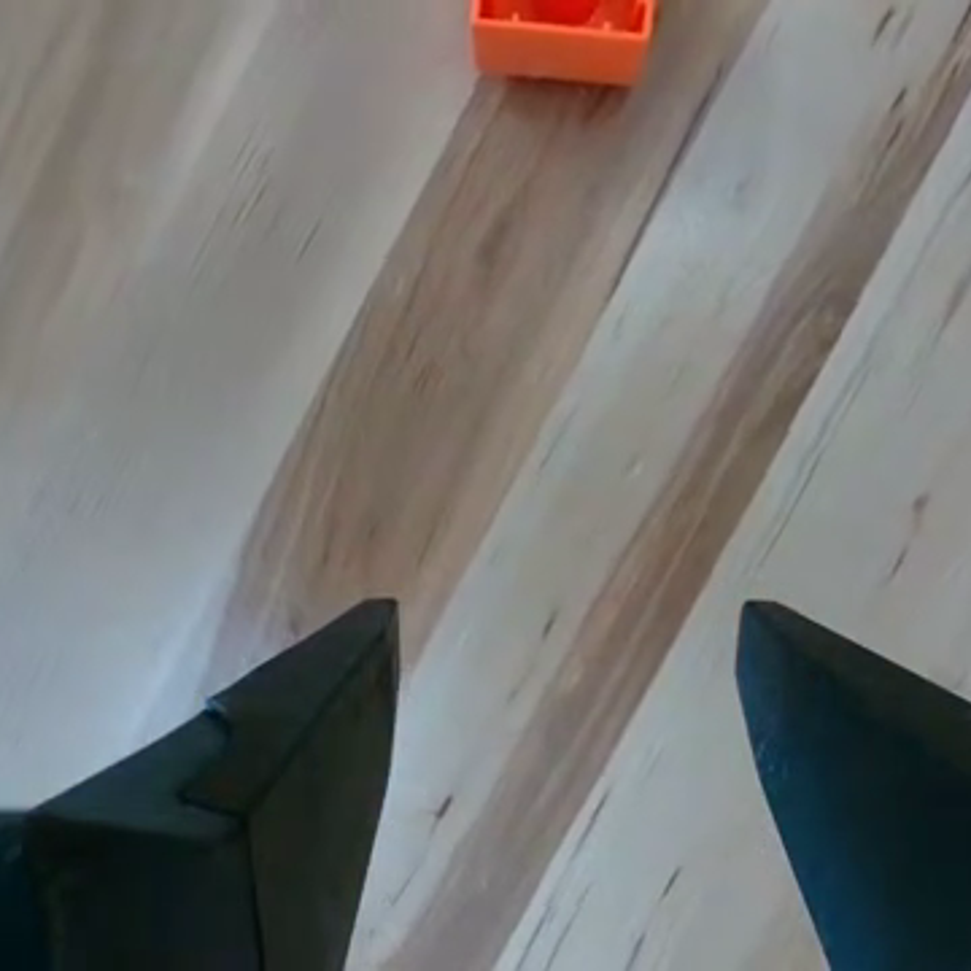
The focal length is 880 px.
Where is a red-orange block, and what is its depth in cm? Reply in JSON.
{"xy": [546, 49], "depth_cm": 16.0}
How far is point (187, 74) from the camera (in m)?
0.178
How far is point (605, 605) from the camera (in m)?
0.178
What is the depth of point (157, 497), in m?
0.181
